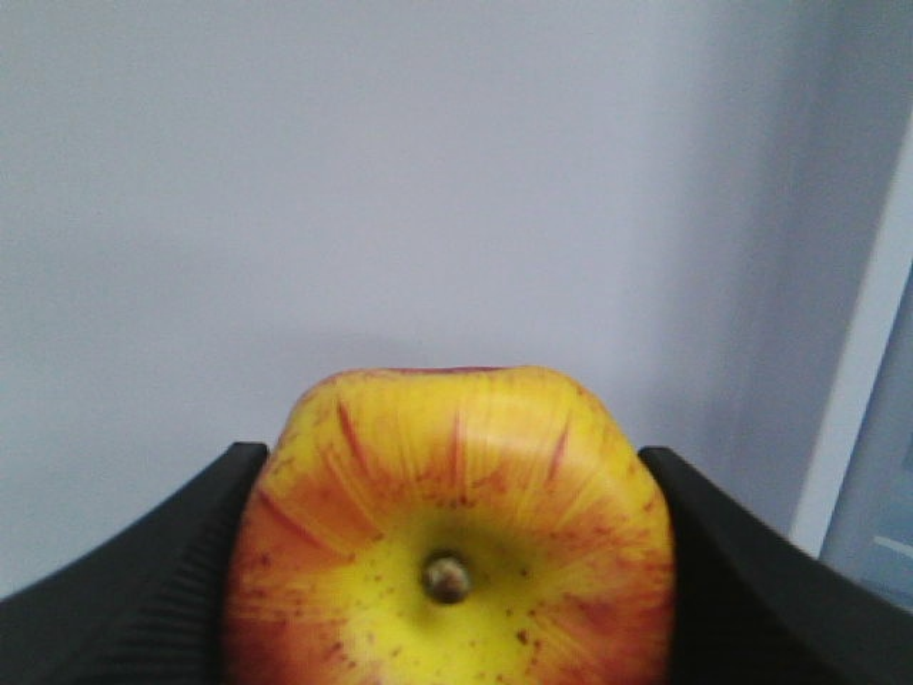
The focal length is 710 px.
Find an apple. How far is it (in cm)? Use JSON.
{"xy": [454, 527], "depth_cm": 9.3}
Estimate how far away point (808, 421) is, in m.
0.159
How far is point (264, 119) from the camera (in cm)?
17.4
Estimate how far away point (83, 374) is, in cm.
19.4
